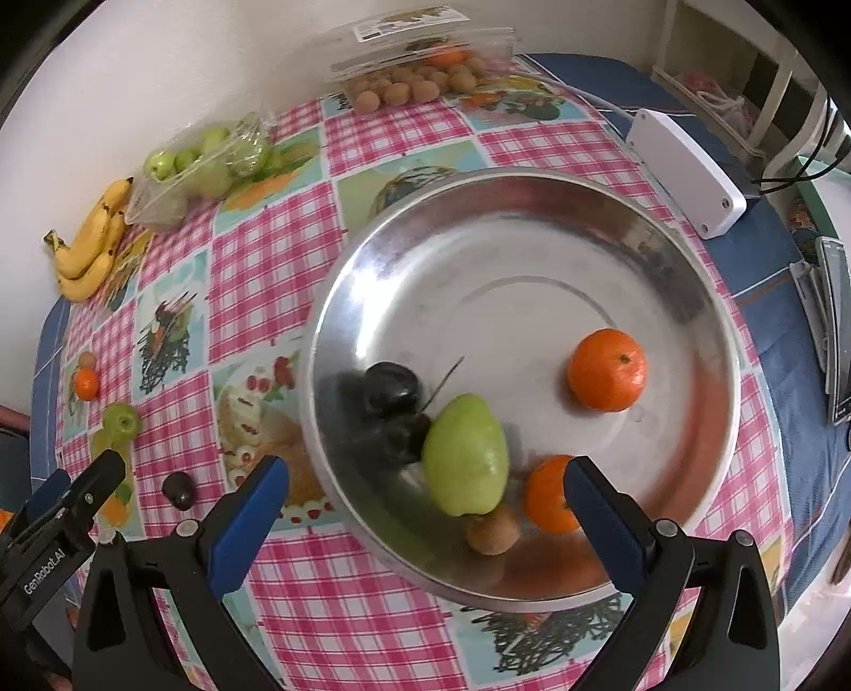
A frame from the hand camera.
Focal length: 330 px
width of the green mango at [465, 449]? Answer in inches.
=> about 1.4 inches
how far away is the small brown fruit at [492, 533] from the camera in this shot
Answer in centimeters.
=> about 12.8 centimeters
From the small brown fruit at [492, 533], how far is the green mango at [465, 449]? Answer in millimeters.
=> about 42 millimeters
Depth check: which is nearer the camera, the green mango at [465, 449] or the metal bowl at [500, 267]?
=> the green mango
